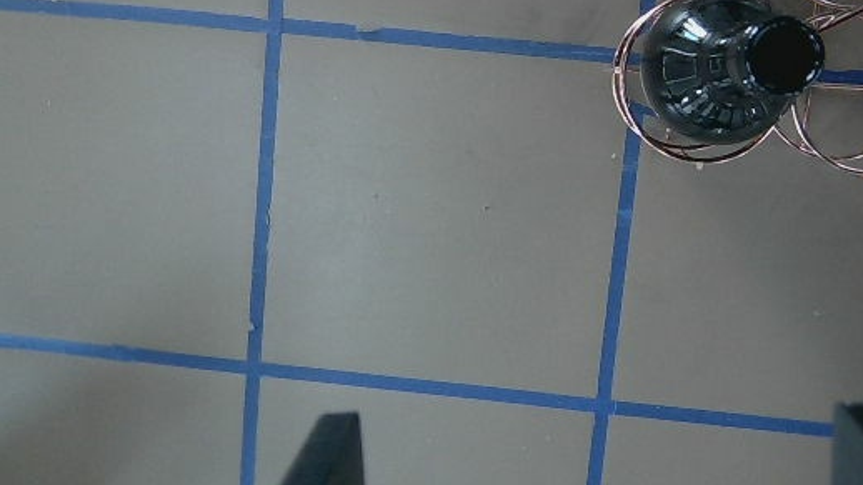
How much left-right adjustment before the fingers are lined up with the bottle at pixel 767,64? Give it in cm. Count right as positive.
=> 6.3
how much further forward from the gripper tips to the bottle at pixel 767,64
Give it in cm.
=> 9.6
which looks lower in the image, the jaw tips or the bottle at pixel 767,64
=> the jaw tips
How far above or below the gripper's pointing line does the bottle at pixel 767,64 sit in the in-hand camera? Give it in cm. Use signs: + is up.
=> 7.5
